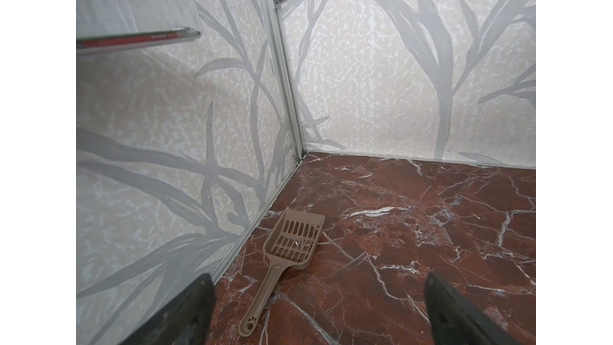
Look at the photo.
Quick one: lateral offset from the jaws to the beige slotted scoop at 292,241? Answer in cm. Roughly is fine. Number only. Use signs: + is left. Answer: 4
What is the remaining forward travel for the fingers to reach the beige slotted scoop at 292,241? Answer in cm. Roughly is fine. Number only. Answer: 23
